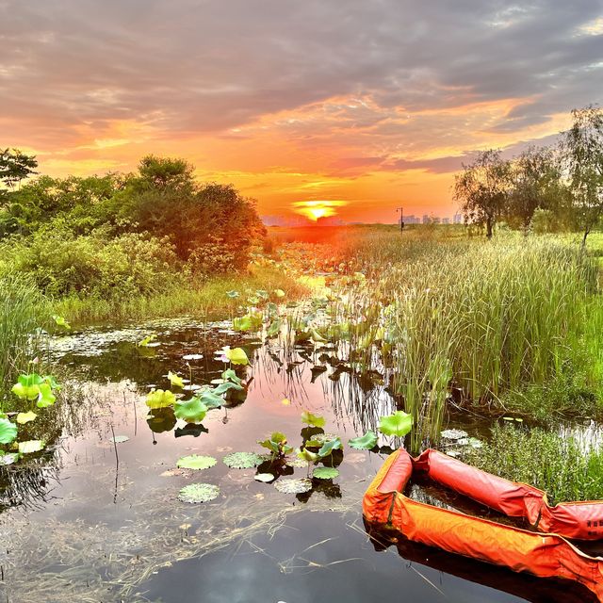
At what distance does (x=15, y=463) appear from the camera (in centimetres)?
428

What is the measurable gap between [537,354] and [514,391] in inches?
18.6

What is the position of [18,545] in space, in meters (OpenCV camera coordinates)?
(-1.67, 1.44, 3.21)

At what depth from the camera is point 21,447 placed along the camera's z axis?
4.38 meters

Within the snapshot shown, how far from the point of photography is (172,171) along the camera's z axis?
15.7 meters

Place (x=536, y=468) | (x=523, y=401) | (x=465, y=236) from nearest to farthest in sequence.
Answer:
(x=536, y=468), (x=523, y=401), (x=465, y=236)

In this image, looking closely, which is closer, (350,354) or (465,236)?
(350,354)

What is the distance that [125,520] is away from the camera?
3.47 m

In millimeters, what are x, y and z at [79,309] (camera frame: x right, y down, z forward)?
(-4112, 148, 10055)

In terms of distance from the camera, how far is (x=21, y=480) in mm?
4016

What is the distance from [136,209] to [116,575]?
485 inches

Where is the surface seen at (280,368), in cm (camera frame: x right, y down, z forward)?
(-28, 88, 712)

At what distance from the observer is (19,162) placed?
81.5ft

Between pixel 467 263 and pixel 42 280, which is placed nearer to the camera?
pixel 467 263

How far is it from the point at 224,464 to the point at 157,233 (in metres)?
10.5

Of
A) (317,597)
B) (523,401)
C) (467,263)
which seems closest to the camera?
(317,597)

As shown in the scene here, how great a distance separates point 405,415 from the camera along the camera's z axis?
4246mm

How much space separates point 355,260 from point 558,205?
21.8 ft

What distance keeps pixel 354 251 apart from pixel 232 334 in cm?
1243

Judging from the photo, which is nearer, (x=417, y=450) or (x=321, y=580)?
(x=321, y=580)

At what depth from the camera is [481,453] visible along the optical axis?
168 inches

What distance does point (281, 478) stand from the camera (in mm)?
4035

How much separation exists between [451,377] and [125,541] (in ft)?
10.7
